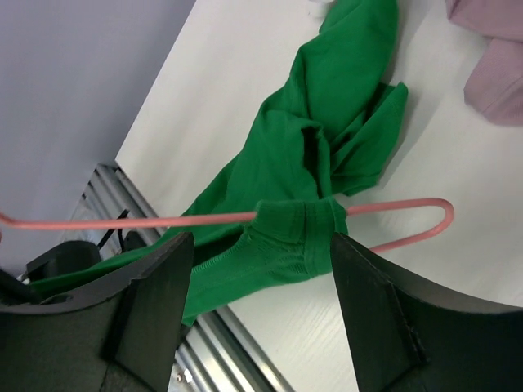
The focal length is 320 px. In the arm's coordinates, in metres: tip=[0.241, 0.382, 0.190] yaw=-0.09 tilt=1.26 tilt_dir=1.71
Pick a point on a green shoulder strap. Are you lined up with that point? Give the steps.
Green shoulder strap: at (298, 233)
Spot straight below the gripper: (280, 245)
Gap right in the image: about 0.009 m
Gap up in the image: about 0.006 m
Image right, in the arm's axes = (cos(yaw), sin(yaw)) = (cos(-0.09), sin(-0.09)) = (0.996, -0.090)
Image up, in the arm's axes = (-sin(yaw), cos(yaw)) = (0.090, 0.996)
Move = gap right * image right + gap up * image up = 0.009 * (0.996, -0.090) + 0.006 * (0.090, 0.996) = (0.010, 0.005) m
New position = tip + move = (0.241, 0.382) + (0.010, 0.005) = (0.251, 0.387) m
Length of the move = sqrt(0.010^2 + 0.005^2) = 0.011 m
Lined up (within 0.02 m)? 0.011 < 0.02, so yes
